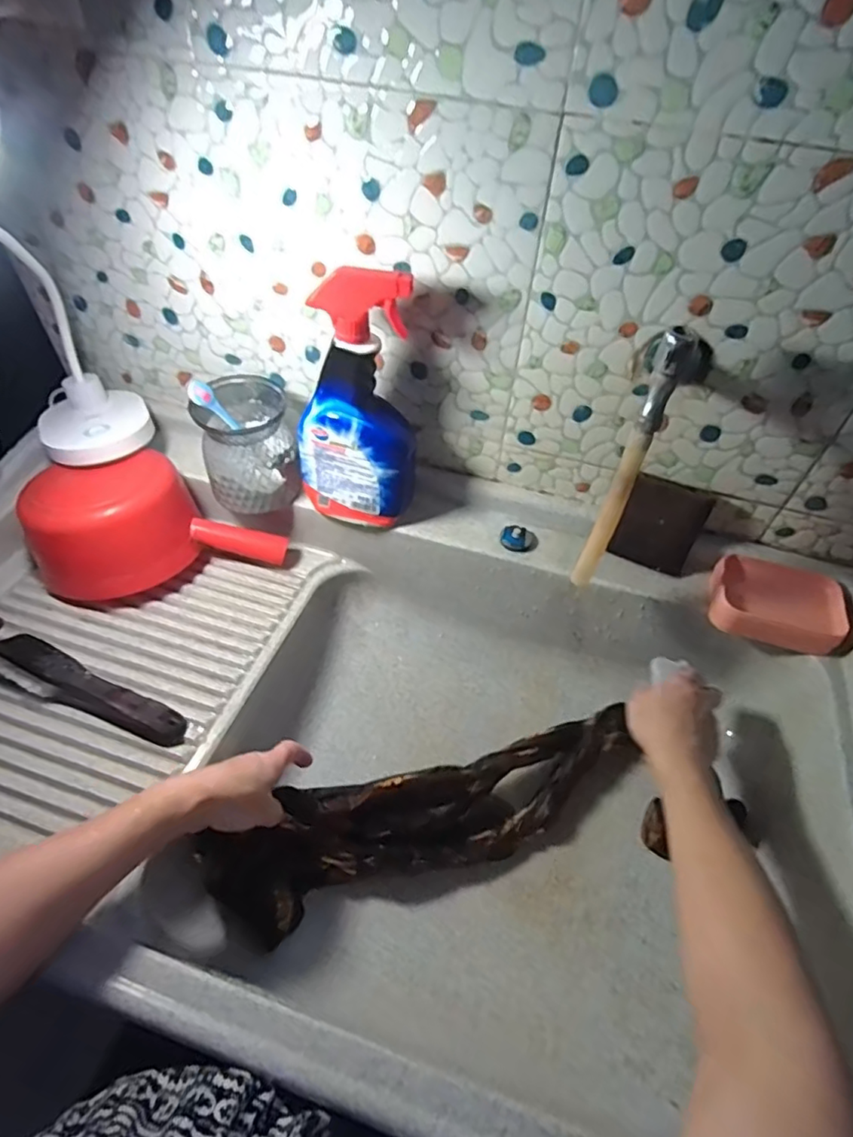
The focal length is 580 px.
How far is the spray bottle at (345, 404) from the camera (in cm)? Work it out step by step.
Endpoints: (355, 267), (355, 525)
Real span ≈ 26.2 cm
Apparent span = 525 − 267 = 258 px
Distance = focal length × real span ÷ apparent span = 580 × 26.2 ÷ 258 = 58.9 cm
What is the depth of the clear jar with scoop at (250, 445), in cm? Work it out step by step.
Endpoints: (229, 375), (264, 516)
Real span ≈ 16.7 cm
Apparent span = √((264 − 229)² + (516 − 375)²) = 145 px
Distance = focal length × real span ÷ apparent span = 580 × 16.7 ÷ 145 = 66.8 cm
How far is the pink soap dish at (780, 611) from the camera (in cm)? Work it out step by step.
Endpoints: (709, 589), (852, 622)
Real span ≈ 15.5 cm
Apparent span = √((852 − 709)² + (622 − 589)²) = 147 px
Distance = focal length × real span ÷ apparent span = 580 × 15.5 ÷ 147 = 61.2 cm
